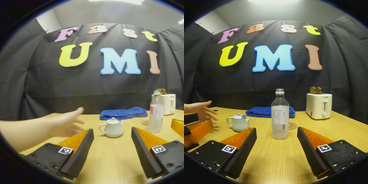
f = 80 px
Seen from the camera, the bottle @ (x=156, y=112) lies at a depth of twenty-three centimetres.
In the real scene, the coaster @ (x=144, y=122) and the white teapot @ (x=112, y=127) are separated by twenty-three centimetres, point to point.
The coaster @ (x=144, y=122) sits thirty-five centimetres from the camera.
